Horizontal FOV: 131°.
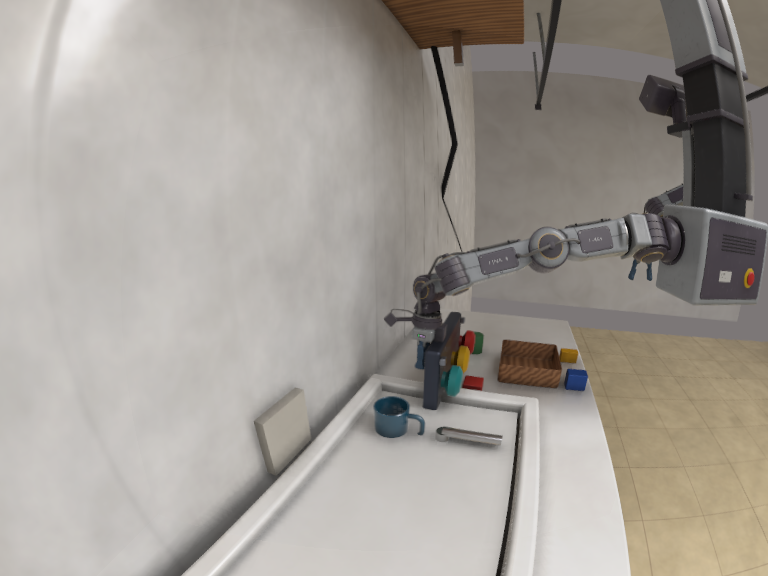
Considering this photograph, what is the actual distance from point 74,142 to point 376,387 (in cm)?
76.0

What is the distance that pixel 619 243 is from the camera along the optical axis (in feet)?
1.89

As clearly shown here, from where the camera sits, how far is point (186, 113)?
0.31 meters

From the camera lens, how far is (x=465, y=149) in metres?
2.25

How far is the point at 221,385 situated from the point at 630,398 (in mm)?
2698

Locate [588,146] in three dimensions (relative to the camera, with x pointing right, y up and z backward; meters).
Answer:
(2.659, 1.840, -3.520)

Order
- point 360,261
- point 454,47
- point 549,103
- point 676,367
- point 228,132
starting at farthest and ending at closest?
1. point 549,103
2. point 676,367
3. point 454,47
4. point 360,261
5. point 228,132

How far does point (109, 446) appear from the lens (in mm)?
247

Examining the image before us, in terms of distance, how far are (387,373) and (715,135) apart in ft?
3.56

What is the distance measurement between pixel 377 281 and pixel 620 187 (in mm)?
4235

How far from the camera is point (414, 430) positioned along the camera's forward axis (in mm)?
655

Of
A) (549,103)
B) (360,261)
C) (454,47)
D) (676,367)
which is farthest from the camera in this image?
(549,103)

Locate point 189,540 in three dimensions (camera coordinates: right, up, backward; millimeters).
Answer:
(-284, -368, -331)

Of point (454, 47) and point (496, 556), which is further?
point (454, 47)

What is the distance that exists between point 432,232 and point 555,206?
3278 mm

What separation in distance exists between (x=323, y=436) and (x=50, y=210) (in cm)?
58.3

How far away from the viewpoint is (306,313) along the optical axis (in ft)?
2.00

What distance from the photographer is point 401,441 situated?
2.041 ft

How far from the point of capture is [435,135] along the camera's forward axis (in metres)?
1.41

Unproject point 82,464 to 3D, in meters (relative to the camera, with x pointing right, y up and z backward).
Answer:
(-0.313, -0.183, -0.211)

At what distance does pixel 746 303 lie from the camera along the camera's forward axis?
0.47m

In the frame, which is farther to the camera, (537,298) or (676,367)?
(537,298)
